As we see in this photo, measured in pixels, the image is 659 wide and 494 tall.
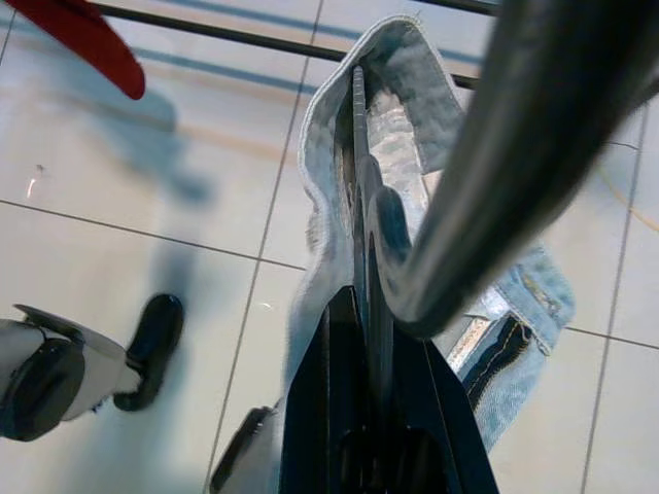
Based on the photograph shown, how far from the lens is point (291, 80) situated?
0.683 m

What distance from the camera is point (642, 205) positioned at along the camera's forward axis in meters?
0.702

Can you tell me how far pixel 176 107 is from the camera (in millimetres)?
713

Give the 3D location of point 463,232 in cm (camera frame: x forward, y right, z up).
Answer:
(6.1, 2.0, 0.1)

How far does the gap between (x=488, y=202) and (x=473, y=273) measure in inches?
0.52

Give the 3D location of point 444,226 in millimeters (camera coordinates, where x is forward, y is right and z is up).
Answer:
(65, 18, 2)

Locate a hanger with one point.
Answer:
[454, 196]

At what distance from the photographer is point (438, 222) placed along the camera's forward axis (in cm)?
6.6

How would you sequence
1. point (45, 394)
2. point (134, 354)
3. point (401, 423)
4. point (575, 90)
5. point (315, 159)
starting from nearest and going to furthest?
point (575, 90) < point (401, 423) < point (315, 159) < point (45, 394) < point (134, 354)

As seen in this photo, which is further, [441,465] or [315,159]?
[315,159]

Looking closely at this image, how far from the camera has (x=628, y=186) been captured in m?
0.707

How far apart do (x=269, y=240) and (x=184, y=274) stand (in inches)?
6.02

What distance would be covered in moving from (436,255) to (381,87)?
3.55 inches

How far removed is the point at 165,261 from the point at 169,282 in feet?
0.117

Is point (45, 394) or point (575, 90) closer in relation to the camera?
point (575, 90)

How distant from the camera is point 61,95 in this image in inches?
29.62

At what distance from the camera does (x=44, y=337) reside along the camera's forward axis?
0.373 metres

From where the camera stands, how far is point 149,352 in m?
0.631
